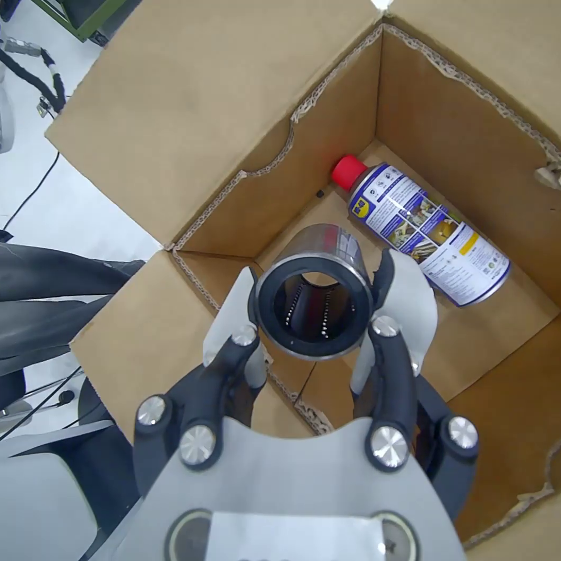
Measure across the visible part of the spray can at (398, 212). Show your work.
True size: about 19.9 cm
Endpoints: (338, 163), (494, 292)
Size in pixels = sqrt((494 - 338)^2 + (292 - 163)^2) = 202 px
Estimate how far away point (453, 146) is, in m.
0.21
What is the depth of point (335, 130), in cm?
22.1
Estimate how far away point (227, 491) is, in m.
0.05
